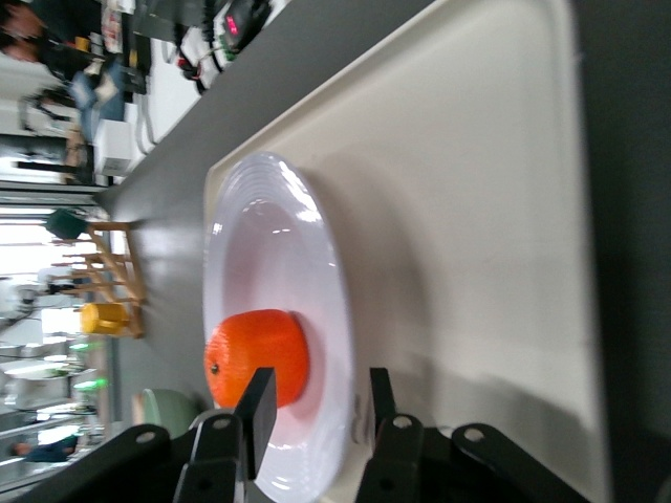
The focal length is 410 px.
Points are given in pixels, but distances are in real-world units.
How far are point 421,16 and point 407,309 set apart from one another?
13.4 centimetres

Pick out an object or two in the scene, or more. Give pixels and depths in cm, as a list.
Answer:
- plate (274,231): 29.7 cm
- orange (257,356): 24.7 cm

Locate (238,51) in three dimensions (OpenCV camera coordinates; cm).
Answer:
(-9.3, -18.8, 37.6)

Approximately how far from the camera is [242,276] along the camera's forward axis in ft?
1.126

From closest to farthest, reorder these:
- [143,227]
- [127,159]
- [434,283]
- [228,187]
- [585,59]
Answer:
[585,59] → [434,283] → [228,187] → [143,227] → [127,159]

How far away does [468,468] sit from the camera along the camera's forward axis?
0.332 ft

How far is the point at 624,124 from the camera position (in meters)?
0.120

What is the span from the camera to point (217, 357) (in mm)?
252

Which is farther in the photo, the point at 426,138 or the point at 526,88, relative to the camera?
the point at 426,138

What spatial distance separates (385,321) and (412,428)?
9.7 cm

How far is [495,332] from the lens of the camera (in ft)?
0.514

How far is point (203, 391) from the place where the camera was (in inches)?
19.61

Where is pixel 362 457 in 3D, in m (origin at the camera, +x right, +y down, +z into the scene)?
(0.013, 0.116, 0.228)

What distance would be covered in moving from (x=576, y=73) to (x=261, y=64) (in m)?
0.266

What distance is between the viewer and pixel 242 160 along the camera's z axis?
29.0 cm

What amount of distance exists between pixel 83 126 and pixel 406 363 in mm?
1239

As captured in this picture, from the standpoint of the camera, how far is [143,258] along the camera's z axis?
833 millimetres

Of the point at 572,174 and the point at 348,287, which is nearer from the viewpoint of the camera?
the point at 572,174
